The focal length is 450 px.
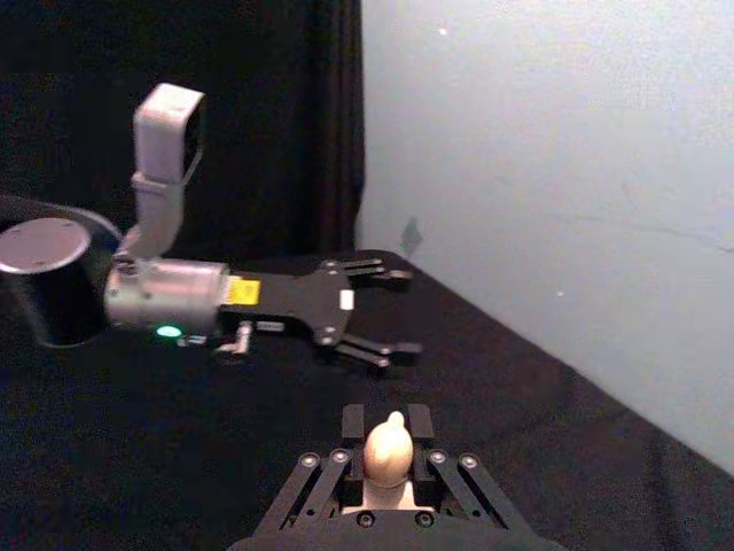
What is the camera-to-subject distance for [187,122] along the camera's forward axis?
23.1cm

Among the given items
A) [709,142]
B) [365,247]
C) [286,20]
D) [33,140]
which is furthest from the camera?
[365,247]

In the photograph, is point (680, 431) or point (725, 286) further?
point (680, 431)

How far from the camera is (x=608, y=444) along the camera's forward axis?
0.391 metres

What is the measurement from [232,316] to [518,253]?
38.4cm

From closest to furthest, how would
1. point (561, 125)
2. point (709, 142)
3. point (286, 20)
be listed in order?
point (709, 142), point (561, 125), point (286, 20)

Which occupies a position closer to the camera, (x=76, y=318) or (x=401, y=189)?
(x=76, y=318)

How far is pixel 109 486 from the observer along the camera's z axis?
1.079ft

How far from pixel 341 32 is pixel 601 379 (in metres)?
0.754

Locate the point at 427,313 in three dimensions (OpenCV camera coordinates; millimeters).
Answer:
(87, 53, 626)

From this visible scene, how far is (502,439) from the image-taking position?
1.295ft

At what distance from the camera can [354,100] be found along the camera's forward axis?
89.9cm

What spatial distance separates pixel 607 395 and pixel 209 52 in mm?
813

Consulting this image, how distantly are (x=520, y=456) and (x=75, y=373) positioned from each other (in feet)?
1.424

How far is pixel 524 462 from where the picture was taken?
371mm

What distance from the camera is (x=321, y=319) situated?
1.073 ft

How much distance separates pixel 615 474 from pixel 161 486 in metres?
0.354

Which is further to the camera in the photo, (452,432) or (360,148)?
(360,148)

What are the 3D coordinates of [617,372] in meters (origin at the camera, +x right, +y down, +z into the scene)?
(0.261, 0.100, 0.462)

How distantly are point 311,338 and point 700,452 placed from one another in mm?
361

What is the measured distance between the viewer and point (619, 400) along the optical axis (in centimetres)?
46.4

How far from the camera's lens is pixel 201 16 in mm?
775

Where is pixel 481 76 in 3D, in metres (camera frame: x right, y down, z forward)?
(0.153, -0.262, 0.590)
